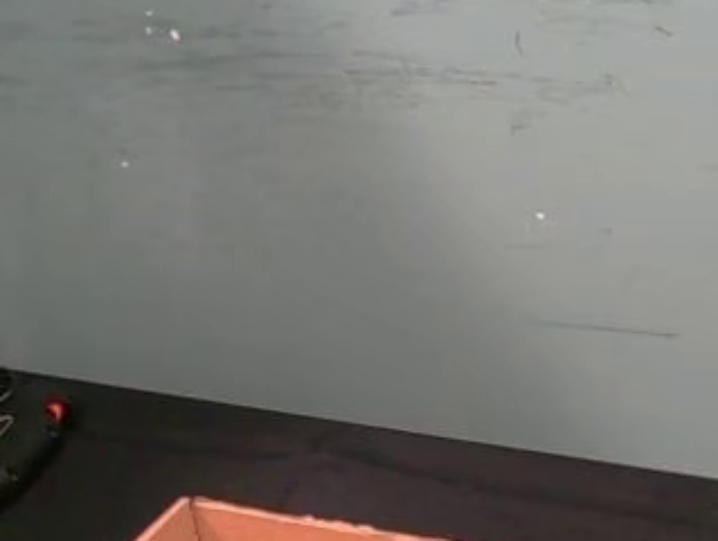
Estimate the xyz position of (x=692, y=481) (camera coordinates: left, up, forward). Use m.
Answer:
(-0.158, -0.099, 0.401)

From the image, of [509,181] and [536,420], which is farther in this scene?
[536,420]

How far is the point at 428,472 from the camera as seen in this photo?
430mm

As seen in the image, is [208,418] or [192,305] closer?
[208,418]

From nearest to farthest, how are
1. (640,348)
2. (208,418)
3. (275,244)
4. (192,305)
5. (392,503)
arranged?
1. (392,503)
2. (208,418)
3. (640,348)
4. (275,244)
5. (192,305)

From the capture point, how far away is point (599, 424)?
720mm

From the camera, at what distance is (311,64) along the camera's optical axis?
734 millimetres

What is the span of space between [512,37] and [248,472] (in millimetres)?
375

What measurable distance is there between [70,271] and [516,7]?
21.37 inches

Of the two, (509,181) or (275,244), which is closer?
(509,181)

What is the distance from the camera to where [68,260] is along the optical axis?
0.943 m

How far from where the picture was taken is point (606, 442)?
723 mm

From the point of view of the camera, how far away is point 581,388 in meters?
0.717

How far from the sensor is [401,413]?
812 millimetres

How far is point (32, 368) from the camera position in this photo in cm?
103.0

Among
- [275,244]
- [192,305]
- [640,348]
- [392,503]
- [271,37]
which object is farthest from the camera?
[192,305]

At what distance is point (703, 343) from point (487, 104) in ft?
0.800

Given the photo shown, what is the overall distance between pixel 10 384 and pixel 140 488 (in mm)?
94

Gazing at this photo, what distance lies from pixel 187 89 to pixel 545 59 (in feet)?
1.049

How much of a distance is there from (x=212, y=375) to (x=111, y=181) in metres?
0.210

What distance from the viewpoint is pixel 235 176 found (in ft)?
2.645

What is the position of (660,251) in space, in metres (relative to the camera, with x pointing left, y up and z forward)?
(-0.224, 0.014, 0.648)

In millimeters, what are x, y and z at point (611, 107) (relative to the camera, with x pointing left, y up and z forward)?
(-179, 115, 632)
